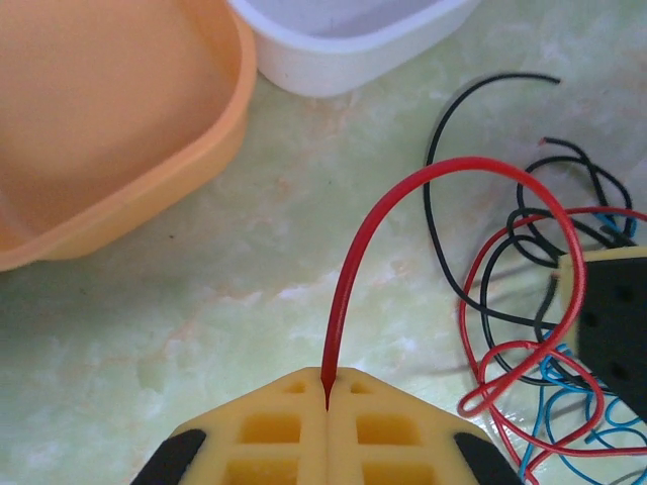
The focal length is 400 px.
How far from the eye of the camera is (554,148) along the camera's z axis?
236 millimetres

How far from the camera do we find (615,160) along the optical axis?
238mm

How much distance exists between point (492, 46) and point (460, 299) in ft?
0.51

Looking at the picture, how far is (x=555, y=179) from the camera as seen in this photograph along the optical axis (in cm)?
23.3

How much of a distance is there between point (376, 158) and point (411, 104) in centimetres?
4.0

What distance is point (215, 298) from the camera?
0.21 metres

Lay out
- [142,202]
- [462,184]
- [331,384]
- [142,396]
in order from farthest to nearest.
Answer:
[462,184] → [142,396] → [142,202] → [331,384]

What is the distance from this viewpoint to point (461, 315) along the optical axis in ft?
0.71

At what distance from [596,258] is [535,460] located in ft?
0.42

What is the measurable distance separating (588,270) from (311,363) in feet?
0.44

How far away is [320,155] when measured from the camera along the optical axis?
8.85 inches

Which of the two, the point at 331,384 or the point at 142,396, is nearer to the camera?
the point at 331,384

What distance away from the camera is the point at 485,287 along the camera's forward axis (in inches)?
8.46

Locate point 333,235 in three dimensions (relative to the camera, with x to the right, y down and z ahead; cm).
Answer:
(0.5, -0.3, 21.9)

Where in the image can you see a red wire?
(349,273)

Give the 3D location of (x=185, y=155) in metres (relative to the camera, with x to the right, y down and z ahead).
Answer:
(-0.053, -0.033, 0.152)

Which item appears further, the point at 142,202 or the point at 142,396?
the point at 142,396

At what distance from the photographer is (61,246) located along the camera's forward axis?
0.15 m
